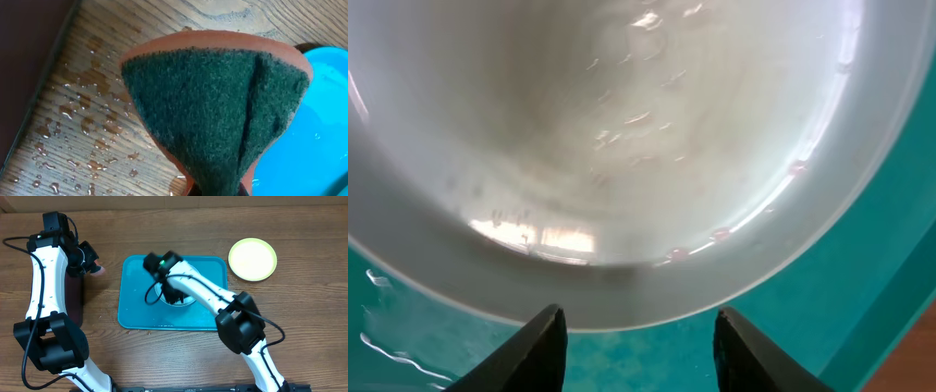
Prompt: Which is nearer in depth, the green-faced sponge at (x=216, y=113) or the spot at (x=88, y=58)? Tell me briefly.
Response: Should be the green-faced sponge at (x=216, y=113).

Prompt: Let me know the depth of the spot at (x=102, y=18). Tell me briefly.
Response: Roughly 21.5 centimeters from the viewpoint.

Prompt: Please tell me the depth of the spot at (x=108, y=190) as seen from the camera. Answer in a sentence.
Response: It's roughly 25.0 centimeters from the lens.

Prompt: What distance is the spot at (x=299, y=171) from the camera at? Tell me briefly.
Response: About 26.5 centimeters from the camera.

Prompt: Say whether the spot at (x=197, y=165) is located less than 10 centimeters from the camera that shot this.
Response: yes

